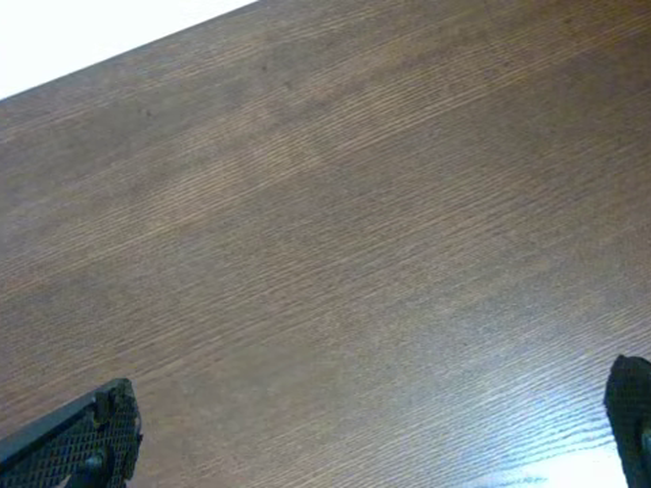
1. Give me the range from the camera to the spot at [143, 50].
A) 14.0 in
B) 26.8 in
A
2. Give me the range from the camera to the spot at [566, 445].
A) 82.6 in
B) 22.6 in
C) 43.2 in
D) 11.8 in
D
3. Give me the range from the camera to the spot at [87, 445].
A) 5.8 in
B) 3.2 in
B
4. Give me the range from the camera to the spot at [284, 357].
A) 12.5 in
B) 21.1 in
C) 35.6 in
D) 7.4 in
A
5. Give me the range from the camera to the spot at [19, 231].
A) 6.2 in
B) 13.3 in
B
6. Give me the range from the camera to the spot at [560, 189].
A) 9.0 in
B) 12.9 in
B
